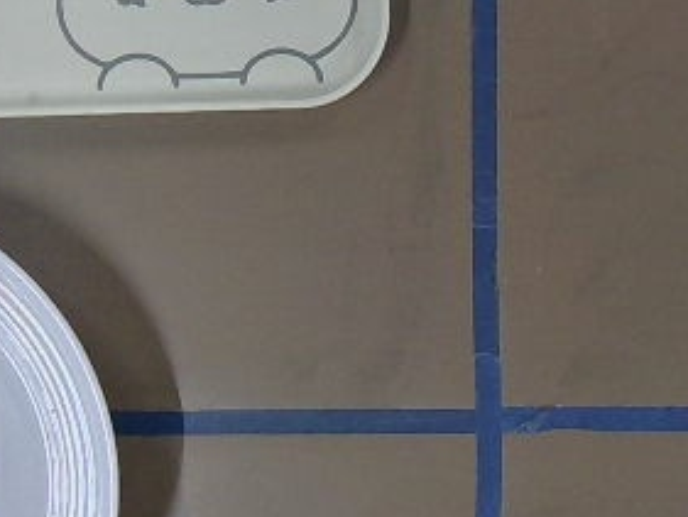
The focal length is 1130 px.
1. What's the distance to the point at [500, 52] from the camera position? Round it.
Measured from the camera, the point at [500, 52] is 44 cm away.
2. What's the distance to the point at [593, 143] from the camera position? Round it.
Measured from the camera, the point at [593, 143] is 43 cm away.
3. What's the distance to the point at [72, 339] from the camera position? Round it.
Measured from the camera, the point at [72, 339] is 43 cm away.
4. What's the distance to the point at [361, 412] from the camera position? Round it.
Measured from the camera, the point at [361, 412] is 45 cm away.
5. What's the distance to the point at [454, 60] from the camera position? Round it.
Measured from the camera, the point at [454, 60] is 44 cm away.
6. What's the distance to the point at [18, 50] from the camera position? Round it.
Measured from the camera, the point at [18, 50] is 45 cm away.
